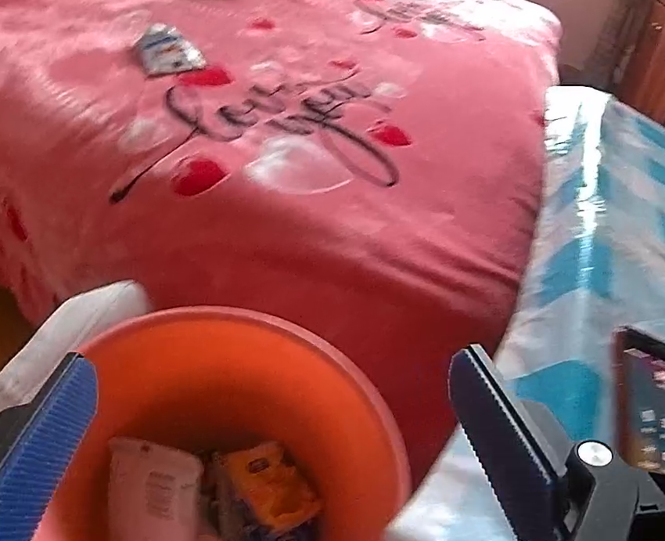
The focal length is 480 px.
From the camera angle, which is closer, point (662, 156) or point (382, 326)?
point (382, 326)

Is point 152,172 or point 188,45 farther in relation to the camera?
point 188,45

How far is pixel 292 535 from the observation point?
33.1cm

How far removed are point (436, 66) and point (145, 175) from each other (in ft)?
1.733

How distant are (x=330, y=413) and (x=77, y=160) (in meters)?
0.376

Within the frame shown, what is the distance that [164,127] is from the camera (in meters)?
0.482

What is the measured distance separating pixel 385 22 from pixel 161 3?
466 mm

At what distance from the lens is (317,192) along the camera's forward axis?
1.395 ft

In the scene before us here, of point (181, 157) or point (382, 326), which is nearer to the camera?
point (382, 326)

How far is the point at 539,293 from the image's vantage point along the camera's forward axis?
0.958 ft

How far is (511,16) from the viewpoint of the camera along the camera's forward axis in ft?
3.832

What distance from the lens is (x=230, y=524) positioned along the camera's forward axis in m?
0.341

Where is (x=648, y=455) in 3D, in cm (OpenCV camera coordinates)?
(14.9, 8.8, 17.7)

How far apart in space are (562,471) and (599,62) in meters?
2.858

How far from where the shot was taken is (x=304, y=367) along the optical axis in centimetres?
30.0

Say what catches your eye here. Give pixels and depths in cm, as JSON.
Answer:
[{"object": "blue-white wrapper", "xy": [169, 49], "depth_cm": 62.0}, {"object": "pale pink bag", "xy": [154, 535], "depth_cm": 26.5}, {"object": "pink bed", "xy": [279, 182], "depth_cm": 42.5}, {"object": "orange bucket", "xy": [200, 380], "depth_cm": 31.3}, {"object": "orange packet", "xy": [271, 488], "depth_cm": 33.9}]

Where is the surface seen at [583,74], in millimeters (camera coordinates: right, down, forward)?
(1480, -1067, 2327)

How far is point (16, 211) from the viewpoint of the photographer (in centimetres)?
49.5
